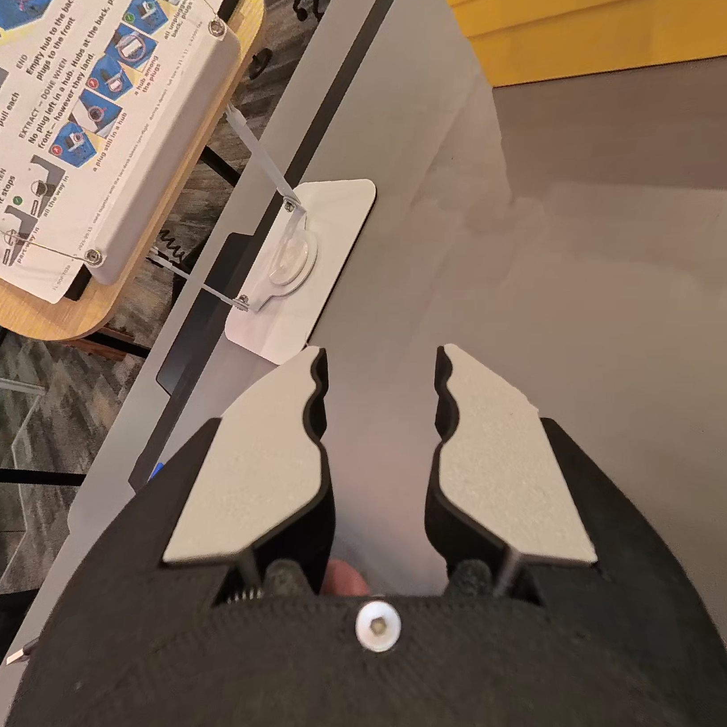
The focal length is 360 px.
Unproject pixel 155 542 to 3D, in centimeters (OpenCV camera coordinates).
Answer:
(-3.7, 3.2, 6.4)

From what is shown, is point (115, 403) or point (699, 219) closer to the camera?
point (699, 219)

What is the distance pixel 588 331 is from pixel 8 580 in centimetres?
369.2

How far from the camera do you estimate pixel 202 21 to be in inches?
11.32

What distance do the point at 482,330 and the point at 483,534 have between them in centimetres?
22.1

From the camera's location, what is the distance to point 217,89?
297 millimetres

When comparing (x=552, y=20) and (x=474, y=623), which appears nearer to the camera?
(x=474, y=623)

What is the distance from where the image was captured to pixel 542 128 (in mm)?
294

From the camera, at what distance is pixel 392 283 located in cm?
33.6

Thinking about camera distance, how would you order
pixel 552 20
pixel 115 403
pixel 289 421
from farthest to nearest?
pixel 115 403
pixel 552 20
pixel 289 421

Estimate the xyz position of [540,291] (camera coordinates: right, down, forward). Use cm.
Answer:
(12.6, -4.9, 24.8)

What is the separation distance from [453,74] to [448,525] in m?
0.465

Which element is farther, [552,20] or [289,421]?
[552,20]

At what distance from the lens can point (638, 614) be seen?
0.164ft

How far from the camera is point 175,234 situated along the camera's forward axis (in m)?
2.779

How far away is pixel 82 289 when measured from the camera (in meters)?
0.288

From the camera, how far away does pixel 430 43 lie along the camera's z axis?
0.429 m

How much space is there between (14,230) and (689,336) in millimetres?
452

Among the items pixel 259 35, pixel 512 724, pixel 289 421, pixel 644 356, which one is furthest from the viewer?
pixel 259 35

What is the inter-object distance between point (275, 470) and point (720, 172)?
297 millimetres

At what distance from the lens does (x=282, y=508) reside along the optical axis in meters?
0.069

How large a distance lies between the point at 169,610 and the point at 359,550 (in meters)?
0.236

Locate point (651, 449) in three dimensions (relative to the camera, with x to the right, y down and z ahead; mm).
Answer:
(154, 47, 181)
